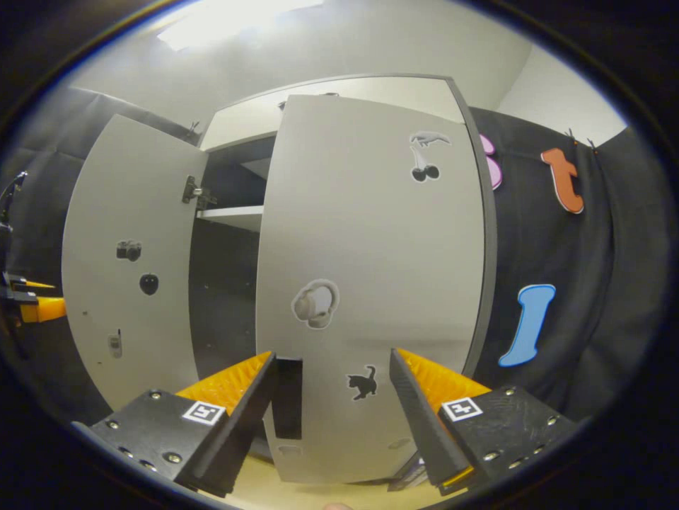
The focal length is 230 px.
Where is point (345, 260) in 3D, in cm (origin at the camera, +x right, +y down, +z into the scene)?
(0.5, 0.5, 19.4)

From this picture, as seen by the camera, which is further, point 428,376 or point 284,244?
point 284,244

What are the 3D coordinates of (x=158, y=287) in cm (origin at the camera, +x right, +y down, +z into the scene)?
(-31.6, 6.3, 29.9)

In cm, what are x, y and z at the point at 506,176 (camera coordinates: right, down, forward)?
(47.7, -25.4, 48.0)

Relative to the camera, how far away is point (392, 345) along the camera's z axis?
7.72 inches

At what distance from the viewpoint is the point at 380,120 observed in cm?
20.3

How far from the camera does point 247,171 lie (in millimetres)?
527

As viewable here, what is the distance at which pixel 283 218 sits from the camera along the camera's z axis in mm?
188

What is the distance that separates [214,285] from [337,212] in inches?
15.78

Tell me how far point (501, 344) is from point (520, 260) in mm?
275

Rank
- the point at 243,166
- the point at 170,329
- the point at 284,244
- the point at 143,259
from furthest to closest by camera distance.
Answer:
the point at 243,166
the point at 170,329
the point at 143,259
the point at 284,244

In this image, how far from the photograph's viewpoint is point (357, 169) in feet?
0.650

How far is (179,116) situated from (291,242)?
160.3 cm

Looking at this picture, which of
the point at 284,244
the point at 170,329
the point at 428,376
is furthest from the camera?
the point at 170,329

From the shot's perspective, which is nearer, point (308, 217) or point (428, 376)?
point (428, 376)

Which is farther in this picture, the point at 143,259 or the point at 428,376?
the point at 143,259

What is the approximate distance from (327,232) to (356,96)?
30.1 centimetres

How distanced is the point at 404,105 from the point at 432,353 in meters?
0.381

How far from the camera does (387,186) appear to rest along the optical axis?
202mm

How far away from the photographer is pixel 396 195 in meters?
0.203

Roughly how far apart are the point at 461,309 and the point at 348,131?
236 millimetres

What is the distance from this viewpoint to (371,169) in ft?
0.656

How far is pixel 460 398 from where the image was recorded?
73mm
